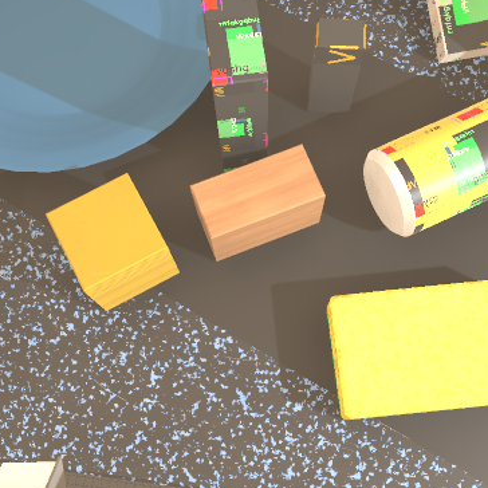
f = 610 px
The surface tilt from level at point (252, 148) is 90°.
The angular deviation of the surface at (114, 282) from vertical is 1°.
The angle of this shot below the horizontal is 71°.
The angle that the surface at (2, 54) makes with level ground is 0°.
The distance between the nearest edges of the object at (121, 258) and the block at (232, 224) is 2 cm.
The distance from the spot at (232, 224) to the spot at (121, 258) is 6 cm.
